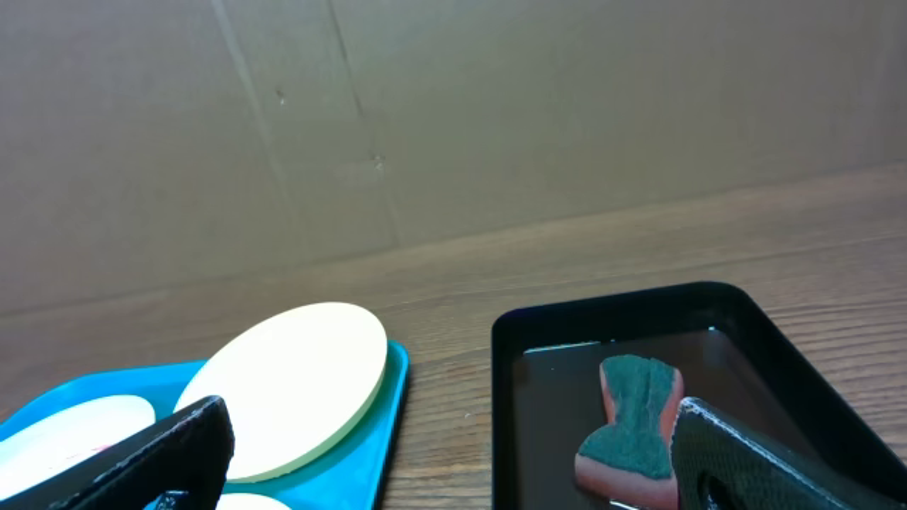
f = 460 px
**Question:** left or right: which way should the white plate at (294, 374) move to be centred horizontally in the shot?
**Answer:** right

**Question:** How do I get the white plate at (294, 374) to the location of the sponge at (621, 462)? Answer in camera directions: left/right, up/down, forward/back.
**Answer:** right by 0.23 m, down by 0.00 m, back by 0.17 m

